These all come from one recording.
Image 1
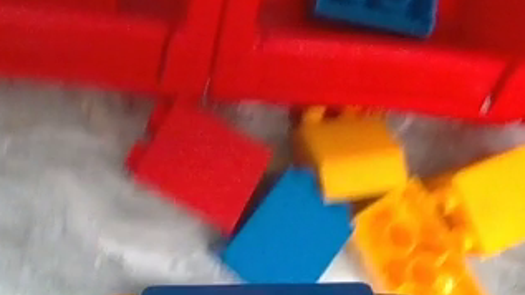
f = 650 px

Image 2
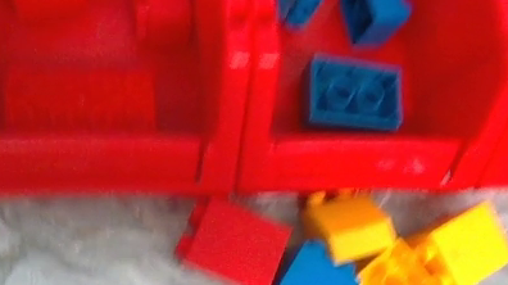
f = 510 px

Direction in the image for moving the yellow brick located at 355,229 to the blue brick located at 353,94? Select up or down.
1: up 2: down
1: up

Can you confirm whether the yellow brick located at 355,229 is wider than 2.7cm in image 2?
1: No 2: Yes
2: Yes

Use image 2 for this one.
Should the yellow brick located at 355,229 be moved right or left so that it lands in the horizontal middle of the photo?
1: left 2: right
1: left

